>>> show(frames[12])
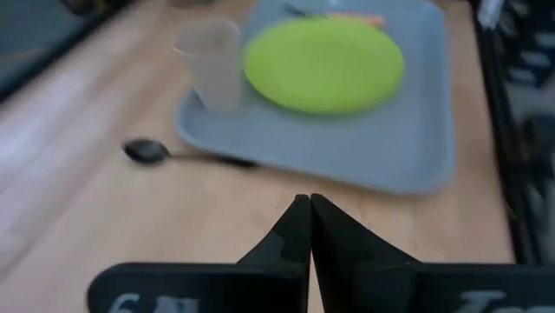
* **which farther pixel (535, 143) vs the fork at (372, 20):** the fork at (372, 20)
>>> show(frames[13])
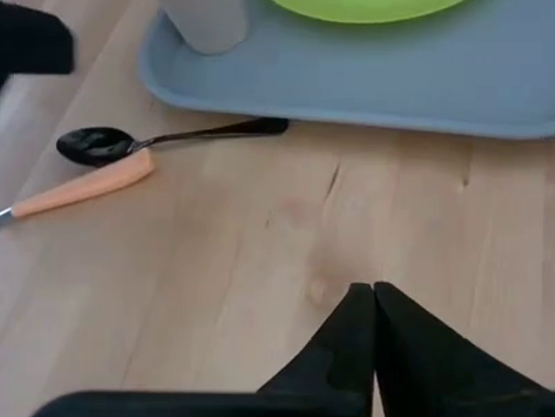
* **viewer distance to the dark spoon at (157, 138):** 14.0 inches
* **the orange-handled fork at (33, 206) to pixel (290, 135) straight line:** 7.7 inches
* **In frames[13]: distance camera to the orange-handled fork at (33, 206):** 13.6 inches
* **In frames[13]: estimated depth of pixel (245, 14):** 14.9 inches
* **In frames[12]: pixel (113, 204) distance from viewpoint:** 12.7 inches
